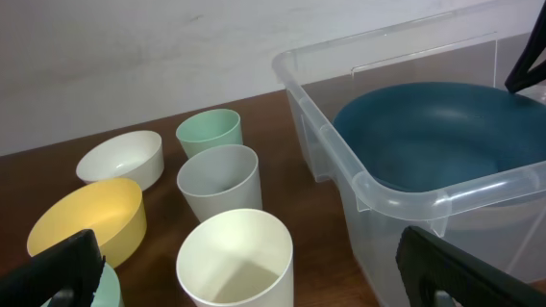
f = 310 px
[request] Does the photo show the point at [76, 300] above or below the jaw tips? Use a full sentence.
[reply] In the photo, the point at [76, 300] is below the jaw tips.
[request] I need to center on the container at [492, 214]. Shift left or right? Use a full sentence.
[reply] Horizontally, the container at [492, 214] is offset from the gripper to the right.
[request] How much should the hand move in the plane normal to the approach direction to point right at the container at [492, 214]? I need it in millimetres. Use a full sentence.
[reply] The sideways and vertical offset from the gripper's axis to the container at [492, 214] is 125 mm to the right and 35 mm down.
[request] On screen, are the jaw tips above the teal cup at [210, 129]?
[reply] No.
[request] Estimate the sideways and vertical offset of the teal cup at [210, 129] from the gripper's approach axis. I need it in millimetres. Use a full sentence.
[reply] To center the teal cup at [210, 129] on the tool axis, the gripper moves 55 mm to the left and 98 mm down.
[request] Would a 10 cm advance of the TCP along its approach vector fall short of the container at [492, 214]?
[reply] no
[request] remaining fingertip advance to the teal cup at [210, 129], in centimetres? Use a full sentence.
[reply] In the gripper's forward direction, the gap from the tips to the teal cup at [210, 129] measures 29 cm.
